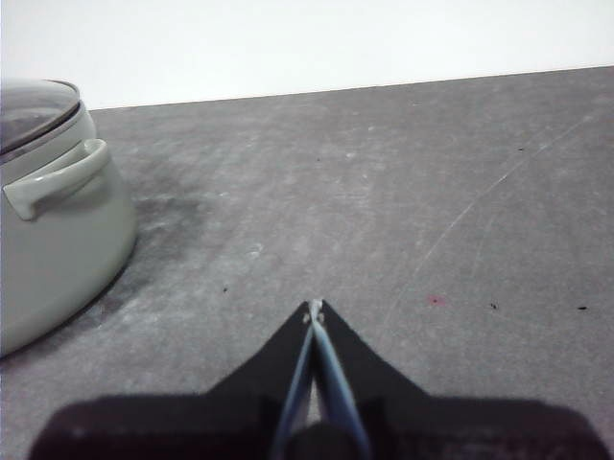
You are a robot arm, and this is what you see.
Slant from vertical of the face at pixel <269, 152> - 90°
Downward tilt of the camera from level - 33°
